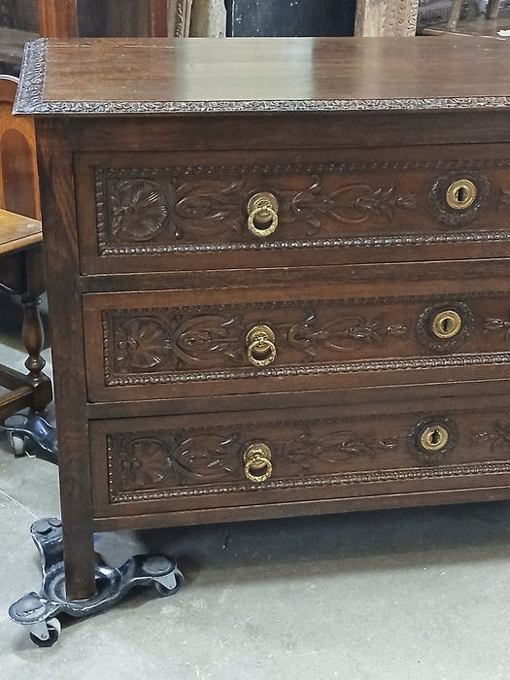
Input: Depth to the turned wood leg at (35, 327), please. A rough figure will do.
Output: 258 centimeters
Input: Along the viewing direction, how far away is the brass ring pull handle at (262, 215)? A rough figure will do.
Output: 188 centimeters
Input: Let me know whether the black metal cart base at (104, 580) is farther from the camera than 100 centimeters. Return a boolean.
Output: True
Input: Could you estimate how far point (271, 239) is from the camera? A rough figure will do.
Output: 190 centimeters
